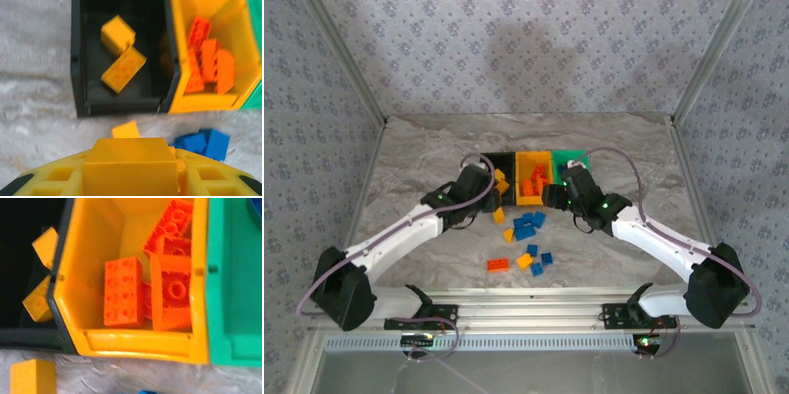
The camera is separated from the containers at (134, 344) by 229 millimeters.
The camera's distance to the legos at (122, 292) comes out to 253 millimeters.
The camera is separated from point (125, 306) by 246 millimeters.
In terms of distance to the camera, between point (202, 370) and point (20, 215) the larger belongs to point (20, 215).
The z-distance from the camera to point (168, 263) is 219 millimeters.
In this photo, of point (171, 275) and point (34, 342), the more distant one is point (34, 342).
